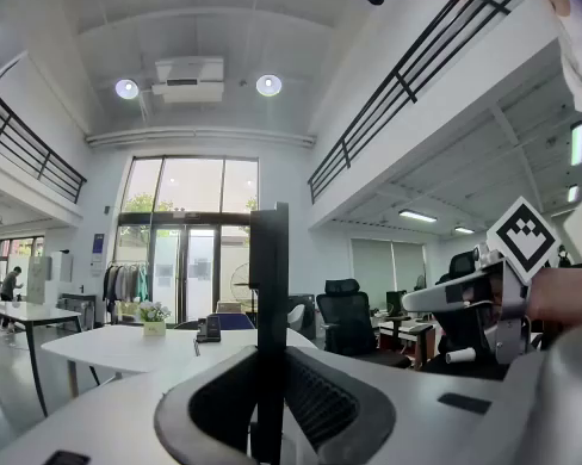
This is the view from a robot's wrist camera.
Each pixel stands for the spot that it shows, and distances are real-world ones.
Input: How far is the point at (293,129) to the point at (336,112)?
Output: about 146 cm
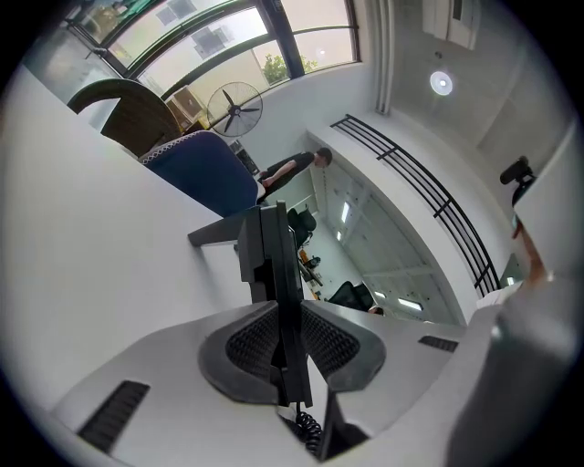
Input: How far is the point at (307,187) to the point at (238,134)?
Output: about 343 cm
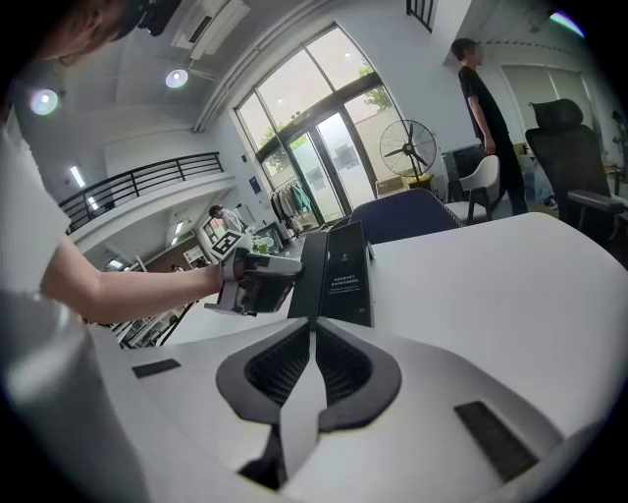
Input: How far is the point at (255,212) to the point at (348,248)?
Output: about 468 cm
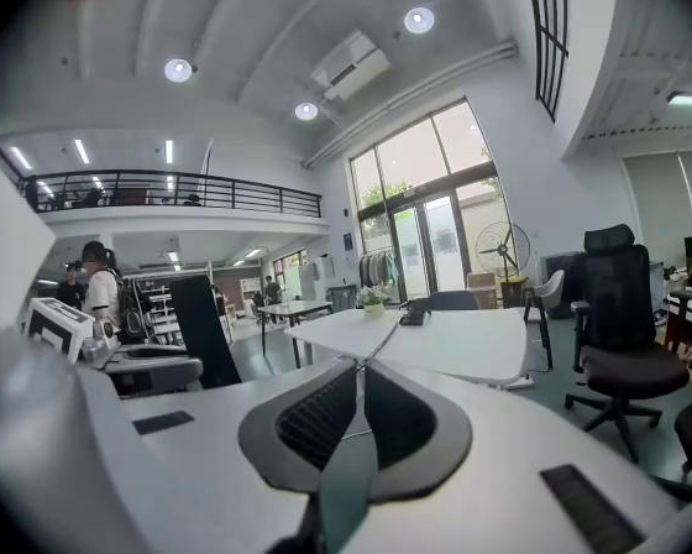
Input: How far is the point at (462,110) to the point at (278,114)?
Output: about 491 cm
